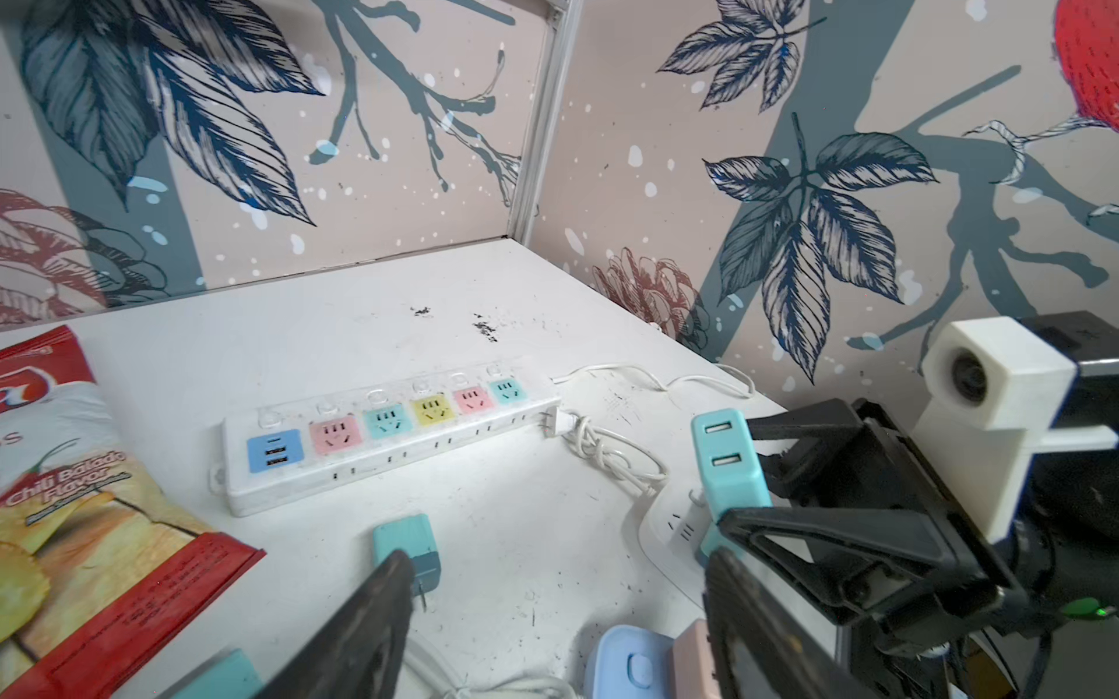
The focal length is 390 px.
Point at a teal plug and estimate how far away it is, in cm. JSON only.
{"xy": [732, 476], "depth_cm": 17.2}
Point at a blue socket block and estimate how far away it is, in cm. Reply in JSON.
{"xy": [274, 449], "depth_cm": 30.6}
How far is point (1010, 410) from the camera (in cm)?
14.0
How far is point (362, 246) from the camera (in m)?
0.646
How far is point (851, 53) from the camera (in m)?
0.485
